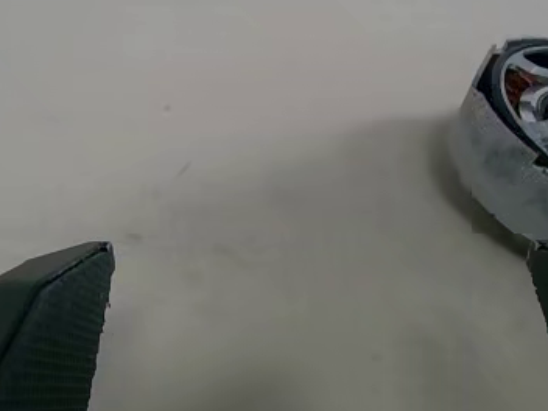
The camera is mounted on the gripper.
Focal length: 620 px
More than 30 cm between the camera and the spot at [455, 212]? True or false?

False

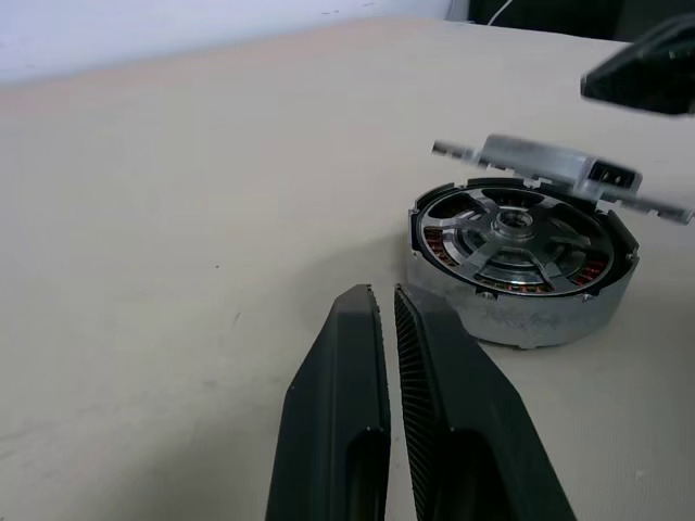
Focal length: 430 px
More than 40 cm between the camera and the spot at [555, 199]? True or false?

False

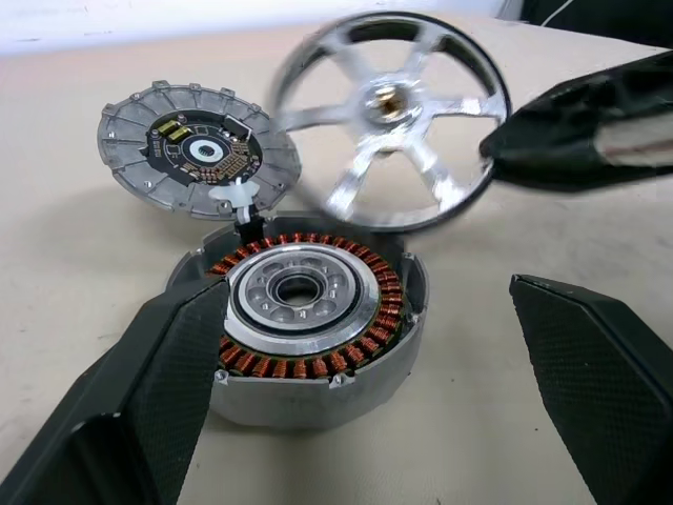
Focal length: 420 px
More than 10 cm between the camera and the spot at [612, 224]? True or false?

True

